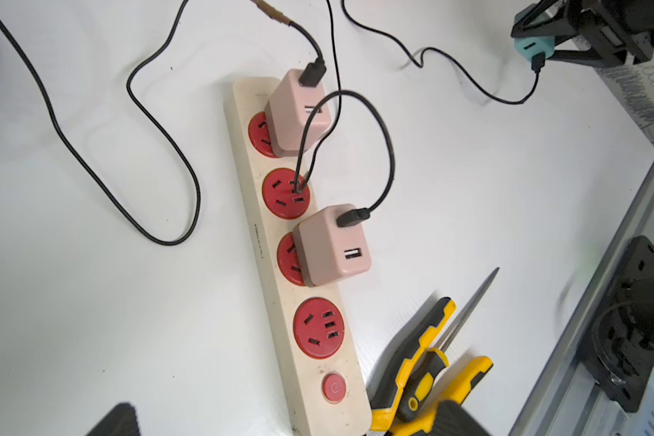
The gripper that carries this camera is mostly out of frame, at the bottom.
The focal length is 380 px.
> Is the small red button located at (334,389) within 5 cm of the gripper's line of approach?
no
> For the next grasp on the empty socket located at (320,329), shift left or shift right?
right
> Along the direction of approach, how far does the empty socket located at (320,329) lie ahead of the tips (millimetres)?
121
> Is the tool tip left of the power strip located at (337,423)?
yes
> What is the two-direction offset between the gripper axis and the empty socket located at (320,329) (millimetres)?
22 right, then 86 down
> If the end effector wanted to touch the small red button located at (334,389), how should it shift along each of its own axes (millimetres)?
29 right, then 111 down, then 99 forward
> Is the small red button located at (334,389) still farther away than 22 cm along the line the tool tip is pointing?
no
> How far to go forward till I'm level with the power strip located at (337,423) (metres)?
0.09
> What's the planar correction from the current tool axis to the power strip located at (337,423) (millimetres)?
31 right, then 125 down
